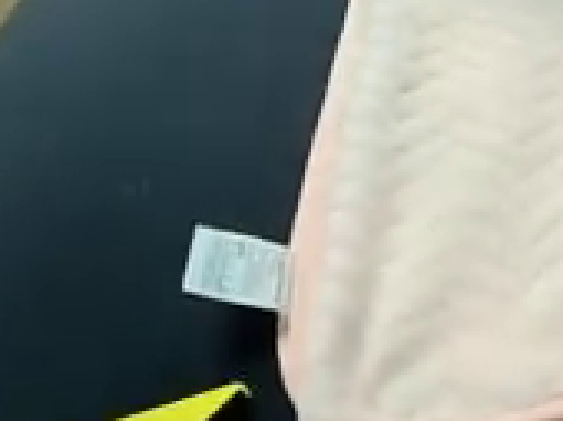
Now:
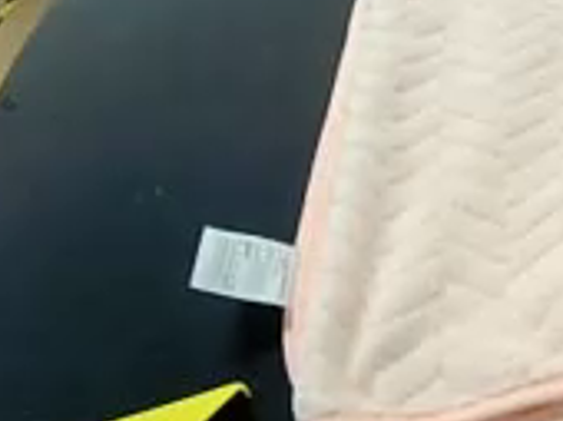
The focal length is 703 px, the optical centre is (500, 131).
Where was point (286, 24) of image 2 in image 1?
[278, 14]
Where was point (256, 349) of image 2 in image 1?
[250, 350]
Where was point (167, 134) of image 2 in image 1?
[153, 124]
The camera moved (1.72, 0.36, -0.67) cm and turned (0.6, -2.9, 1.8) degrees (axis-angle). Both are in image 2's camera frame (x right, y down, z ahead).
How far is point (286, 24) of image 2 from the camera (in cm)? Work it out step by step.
Same point in image 1: (278, 14)
Lens distortion: too large to triangulate
Depth by eye ≈ 41.0 cm
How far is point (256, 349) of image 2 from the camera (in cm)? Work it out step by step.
Same point in image 1: (250, 350)
Lens distortion: too large to triangulate
Depth by eye ≈ 26.4 cm
